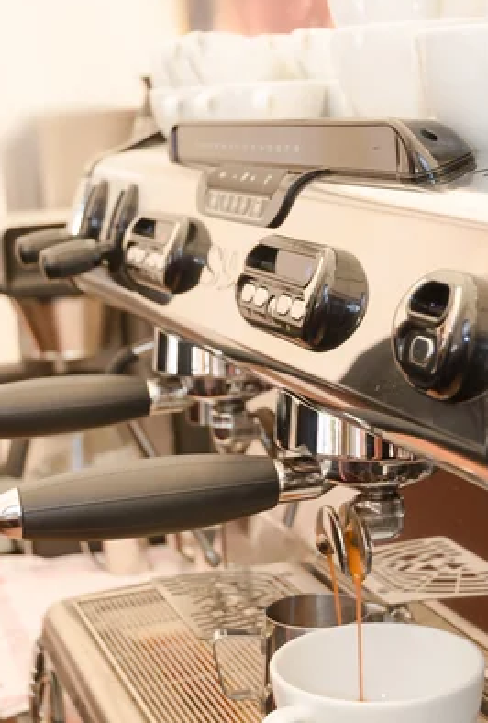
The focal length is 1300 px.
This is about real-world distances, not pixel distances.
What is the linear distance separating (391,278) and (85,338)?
1.33 meters

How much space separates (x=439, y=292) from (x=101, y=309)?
1.40m

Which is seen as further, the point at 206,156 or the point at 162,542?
the point at 162,542

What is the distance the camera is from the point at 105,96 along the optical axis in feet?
8.47

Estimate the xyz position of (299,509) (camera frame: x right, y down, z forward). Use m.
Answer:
(0.06, 0.15, 1.33)

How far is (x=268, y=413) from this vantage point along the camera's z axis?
118 centimetres

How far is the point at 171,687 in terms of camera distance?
0.92 metres

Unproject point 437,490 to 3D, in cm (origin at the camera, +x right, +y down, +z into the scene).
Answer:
(16, 11, 106)

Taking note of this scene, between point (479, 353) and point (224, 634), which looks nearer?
point (479, 353)

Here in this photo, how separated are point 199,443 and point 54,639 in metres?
0.71

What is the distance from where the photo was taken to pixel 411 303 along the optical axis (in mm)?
492

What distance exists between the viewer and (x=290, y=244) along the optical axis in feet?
2.14

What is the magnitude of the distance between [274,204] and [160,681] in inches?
15.3

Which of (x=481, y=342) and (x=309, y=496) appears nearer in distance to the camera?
(x=481, y=342)

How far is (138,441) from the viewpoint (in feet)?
5.25

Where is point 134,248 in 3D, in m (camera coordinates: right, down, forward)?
(-0.08, -0.08, 0.95)

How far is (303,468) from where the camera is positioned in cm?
74

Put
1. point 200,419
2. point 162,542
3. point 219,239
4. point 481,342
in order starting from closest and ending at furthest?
point 481,342
point 219,239
point 200,419
point 162,542

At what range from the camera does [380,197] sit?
60 cm

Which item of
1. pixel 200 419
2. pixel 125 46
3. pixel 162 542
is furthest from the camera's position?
pixel 125 46

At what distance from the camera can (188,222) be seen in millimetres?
855

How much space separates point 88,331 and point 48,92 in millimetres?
913

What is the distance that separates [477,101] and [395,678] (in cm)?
31
